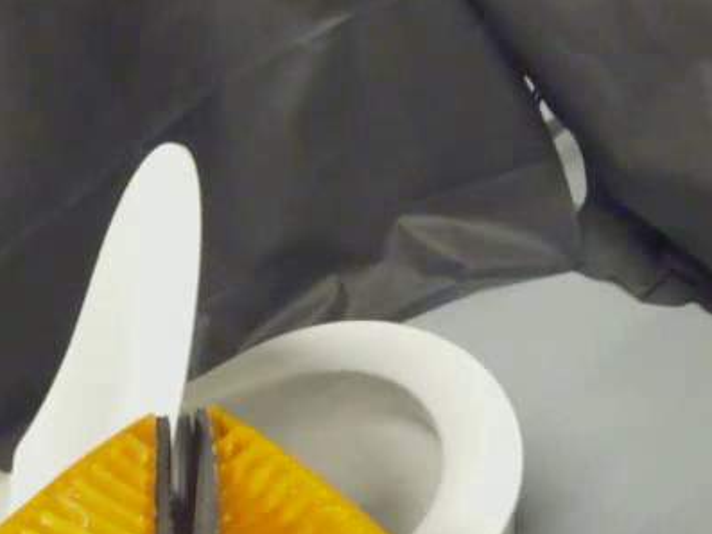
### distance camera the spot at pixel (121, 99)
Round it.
81 cm

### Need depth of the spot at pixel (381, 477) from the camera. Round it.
52 cm

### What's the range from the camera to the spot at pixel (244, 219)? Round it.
103 cm

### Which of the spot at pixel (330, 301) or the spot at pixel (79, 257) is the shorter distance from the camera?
the spot at pixel (79, 257)

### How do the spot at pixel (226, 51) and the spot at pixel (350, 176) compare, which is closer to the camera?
the spot at pixel (226, 51)

